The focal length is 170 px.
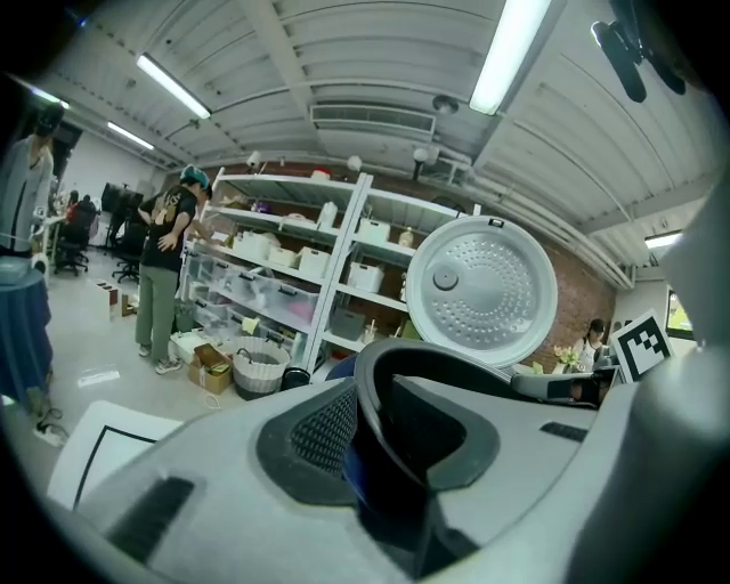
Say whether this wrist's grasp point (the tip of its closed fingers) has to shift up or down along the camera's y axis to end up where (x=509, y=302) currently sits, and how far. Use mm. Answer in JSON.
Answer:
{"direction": "up", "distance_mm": 36}

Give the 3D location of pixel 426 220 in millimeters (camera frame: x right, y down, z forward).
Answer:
(517, -677, 1521)

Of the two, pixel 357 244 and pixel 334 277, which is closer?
pixel 334 277

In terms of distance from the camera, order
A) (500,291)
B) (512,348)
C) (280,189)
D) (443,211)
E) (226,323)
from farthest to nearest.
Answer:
(280,189) > (226,323) > (443,211) > (500,291) > (512,348)

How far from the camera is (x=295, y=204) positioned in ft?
6.447

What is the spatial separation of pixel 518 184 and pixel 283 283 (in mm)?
2864

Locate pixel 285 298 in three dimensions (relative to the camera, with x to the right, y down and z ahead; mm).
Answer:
(-700, 49, 1328)

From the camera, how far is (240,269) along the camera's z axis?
1.329 m

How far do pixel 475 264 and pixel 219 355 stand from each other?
5.876ft

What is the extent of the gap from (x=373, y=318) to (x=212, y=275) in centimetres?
183.5

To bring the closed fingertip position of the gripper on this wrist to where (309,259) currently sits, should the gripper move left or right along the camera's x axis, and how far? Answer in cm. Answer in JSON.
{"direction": "left", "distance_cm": 53.0}

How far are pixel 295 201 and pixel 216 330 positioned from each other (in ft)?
5.754

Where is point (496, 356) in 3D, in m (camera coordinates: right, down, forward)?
(0.201, 0.103, 0.232)

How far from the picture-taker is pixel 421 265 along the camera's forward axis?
303mm

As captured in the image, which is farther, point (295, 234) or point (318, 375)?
point (295, 234)

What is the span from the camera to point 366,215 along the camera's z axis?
5.864 feet

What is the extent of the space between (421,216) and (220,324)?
7.379 feet

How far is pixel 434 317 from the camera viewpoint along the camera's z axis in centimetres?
28.9

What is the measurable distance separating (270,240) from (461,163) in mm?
2100

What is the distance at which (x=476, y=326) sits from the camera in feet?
0.855

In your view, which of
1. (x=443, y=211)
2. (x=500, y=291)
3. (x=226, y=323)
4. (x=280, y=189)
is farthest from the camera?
(x=280, y=189)

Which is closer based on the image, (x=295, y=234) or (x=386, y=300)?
(x=386, y=300)

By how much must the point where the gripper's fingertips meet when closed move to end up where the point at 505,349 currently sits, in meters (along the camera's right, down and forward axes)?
(0.211, 0.040, 0.122)

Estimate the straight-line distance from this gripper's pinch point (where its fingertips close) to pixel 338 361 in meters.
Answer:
1.806

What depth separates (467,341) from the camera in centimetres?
26.1

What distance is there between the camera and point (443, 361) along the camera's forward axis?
0.172 meters

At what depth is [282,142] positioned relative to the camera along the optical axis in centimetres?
197.8
